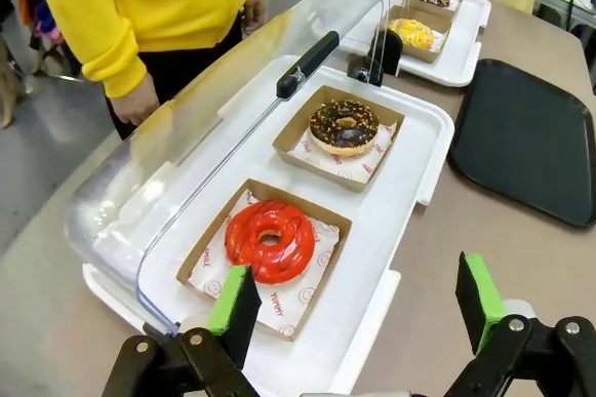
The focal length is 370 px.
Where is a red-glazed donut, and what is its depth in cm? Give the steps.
Pixel: (277, 264)
Endpoints: (225, 242), (314, 242)
Size in pixels = 314 - 225 = 89 px
Physical size ≈ 9.0 cm
Depth = focal length × physical size / size in pixels = 370 × 9.0 / 89 = 37.4 cm
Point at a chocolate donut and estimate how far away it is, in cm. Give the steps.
Pixel: (343, 125)
Endpoints: (310, 128), (378, 128)
Size in pixels = 378 - 310 = 68 px
Physical size ≈ 8.8 cm
Depth = focal length × physical size / size in pixels = 370 × 8.8 / 68 = 47.9 cm
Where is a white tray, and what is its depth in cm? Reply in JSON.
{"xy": [285, 368], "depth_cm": 30.6}
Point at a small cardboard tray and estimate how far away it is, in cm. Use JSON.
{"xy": [294, 129], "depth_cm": 48.7}
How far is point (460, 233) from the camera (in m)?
0.428
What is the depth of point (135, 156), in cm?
23.6
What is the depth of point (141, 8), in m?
0.546
